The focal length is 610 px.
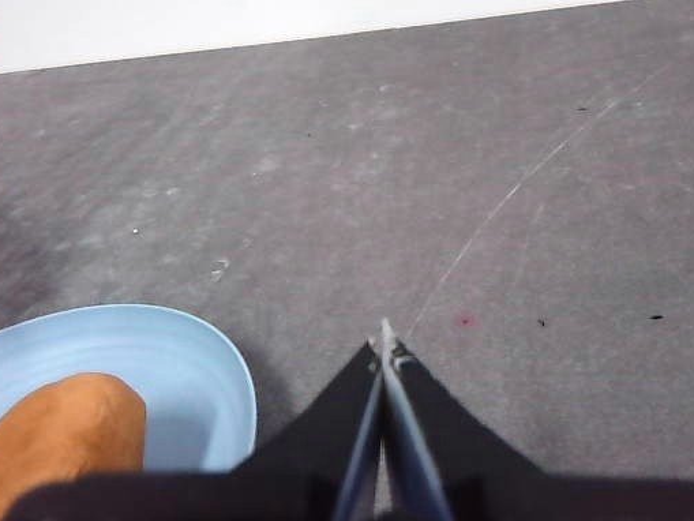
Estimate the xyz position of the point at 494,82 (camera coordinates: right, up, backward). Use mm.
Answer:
(135, 163, -551)

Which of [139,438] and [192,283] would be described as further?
[192,283]

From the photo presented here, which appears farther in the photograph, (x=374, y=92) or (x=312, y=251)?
(x=374, y=92)

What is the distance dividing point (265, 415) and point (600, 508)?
245 mm

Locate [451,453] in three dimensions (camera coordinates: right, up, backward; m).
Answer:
(0.014, -0.026, -0.084)

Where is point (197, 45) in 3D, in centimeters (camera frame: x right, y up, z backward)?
(-19.2, 27.7, -79.6)

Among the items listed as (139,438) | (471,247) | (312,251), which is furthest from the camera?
(312,251)

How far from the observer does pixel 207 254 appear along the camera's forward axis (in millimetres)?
402

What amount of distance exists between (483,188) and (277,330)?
0.172 meters

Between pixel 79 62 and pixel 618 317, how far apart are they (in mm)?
780

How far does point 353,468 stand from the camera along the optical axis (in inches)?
3.43

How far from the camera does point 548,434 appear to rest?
249 mm

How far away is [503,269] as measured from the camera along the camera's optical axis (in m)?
0.336

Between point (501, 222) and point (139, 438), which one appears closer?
point (139, 438)

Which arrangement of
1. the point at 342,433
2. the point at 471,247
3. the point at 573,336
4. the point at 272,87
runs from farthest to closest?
1. the point at 272,87
2. the point at 471,247
3. the point at 573,336
4. the point at 342,433

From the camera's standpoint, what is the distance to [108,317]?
1.074 feet

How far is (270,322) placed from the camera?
338mm

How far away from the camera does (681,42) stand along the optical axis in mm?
549

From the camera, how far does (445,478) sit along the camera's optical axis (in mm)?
78

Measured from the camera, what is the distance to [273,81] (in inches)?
25.53

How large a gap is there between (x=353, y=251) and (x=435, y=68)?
0.305 metres

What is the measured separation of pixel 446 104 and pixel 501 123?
66 millimetres

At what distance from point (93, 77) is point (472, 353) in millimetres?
660
